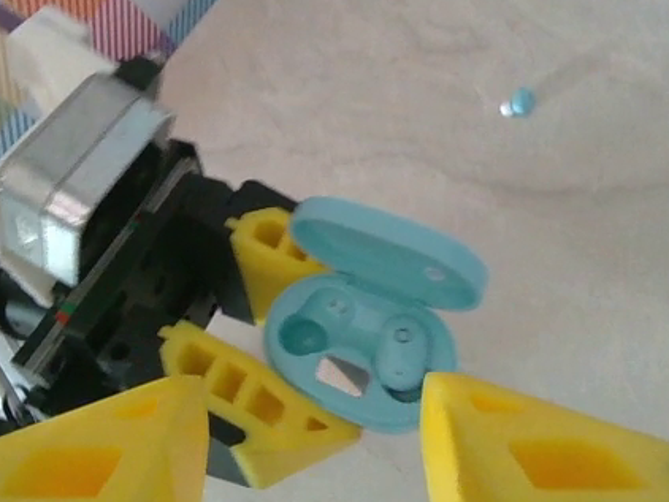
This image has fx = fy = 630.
Q: How far in front of the end effector tip, along its axis, is the loose earbud @ (519, 103)? (Unit: cm)
A: 39.9cm
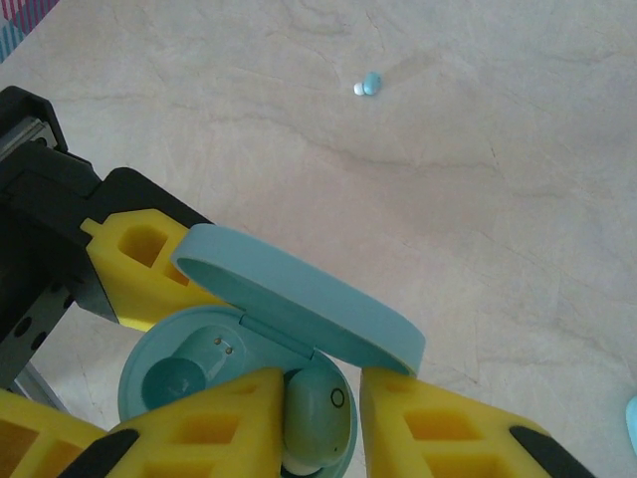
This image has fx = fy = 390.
Q: How far in front of the end effector tip, along its axis, is the loose earbud? (Unit: cm)
A: 33.2cm
